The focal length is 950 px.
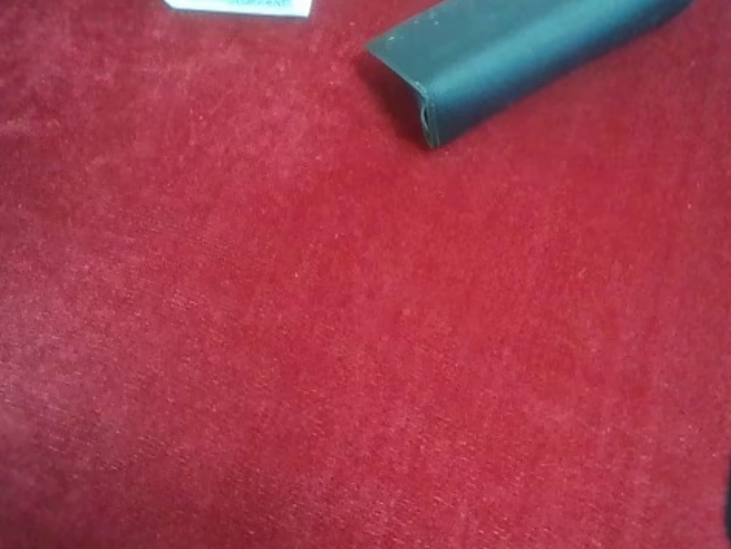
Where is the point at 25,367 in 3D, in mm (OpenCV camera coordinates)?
(-147, 40, 419)

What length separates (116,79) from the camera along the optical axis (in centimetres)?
51.7

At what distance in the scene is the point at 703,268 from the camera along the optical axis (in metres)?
0.44

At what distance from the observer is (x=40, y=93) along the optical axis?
51.2 centimetres

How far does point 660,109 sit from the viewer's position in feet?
1.64

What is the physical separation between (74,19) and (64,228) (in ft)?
0.48

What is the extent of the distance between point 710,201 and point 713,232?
19 millimetres

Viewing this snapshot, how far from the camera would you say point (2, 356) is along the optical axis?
422 millimetres

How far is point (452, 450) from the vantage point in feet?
1.29

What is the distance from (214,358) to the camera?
0.42m

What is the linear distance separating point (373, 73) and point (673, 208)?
0.573ft

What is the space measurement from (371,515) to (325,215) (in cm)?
15.3

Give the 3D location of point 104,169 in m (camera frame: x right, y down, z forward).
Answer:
(-0.131, -0.053, 0.482)

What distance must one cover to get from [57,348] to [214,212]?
0.10 m

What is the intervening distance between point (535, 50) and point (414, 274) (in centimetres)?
13.2

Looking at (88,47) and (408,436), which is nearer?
(408,436)

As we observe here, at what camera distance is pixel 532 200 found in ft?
1.53

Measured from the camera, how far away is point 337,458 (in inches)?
15.42

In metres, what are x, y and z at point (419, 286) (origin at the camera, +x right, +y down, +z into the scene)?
(0.025, 0.006, 0.439)

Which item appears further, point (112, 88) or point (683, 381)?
point (112, 88)
